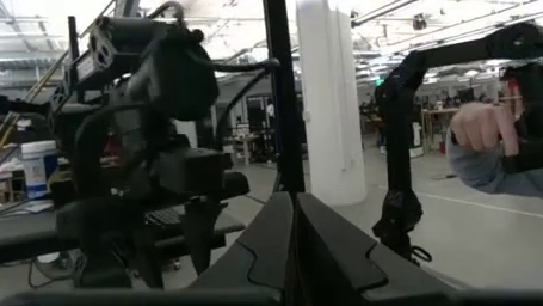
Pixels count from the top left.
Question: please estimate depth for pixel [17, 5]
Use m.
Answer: Approximately 3.88 m.

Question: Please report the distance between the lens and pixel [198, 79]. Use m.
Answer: 0.34 m.

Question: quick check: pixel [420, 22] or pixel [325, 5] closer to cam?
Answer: pixel [325, 5]

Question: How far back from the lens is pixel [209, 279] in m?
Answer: Approximately 0.06 m.

